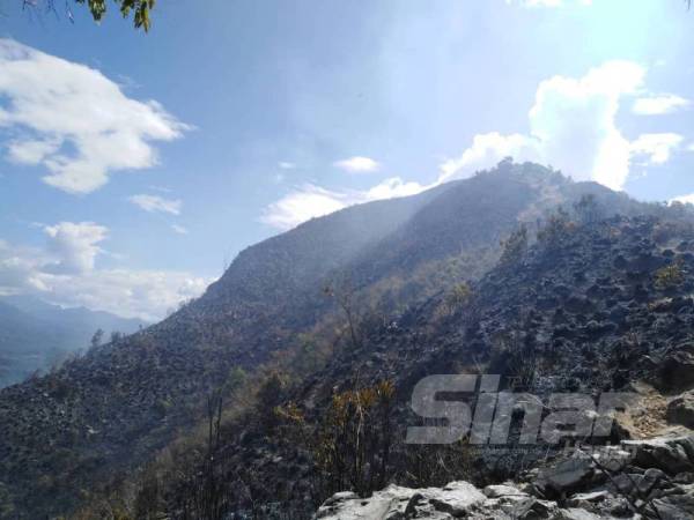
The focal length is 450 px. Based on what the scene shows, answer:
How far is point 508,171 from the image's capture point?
7050 centimetres

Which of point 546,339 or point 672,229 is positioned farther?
point 672,229

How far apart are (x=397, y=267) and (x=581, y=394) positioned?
36769 millimetres

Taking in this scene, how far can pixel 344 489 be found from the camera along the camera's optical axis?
26.8ft

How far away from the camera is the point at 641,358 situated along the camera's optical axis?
35.3 ft

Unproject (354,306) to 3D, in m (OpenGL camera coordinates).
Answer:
(0.63, -3.89, -37.28)

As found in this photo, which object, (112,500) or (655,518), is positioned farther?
(112,500)

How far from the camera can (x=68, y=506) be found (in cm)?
2022

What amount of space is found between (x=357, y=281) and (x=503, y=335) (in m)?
32.0

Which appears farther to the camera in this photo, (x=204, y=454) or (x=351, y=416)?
(x=204, y=454)

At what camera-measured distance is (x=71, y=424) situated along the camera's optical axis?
2812 centimetres

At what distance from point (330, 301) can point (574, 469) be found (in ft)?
136

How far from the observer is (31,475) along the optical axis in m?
23.1

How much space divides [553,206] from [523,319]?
38.6 metres

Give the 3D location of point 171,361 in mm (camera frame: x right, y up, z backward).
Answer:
(-15021, -8675, -38438)

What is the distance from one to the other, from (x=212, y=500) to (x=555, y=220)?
27.6 metres

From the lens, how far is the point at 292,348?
3575 cm

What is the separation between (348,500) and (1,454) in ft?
89.5

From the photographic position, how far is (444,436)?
403 inches

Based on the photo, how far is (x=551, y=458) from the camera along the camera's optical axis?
6.80 metres

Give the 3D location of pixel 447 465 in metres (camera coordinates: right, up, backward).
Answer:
(1.85, -3.79, -8.28)

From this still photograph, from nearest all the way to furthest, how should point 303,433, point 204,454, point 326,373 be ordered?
point 303,433 < point 204,454 < point 326,373

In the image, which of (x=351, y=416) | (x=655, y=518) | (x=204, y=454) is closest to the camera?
(x=655, y=518)
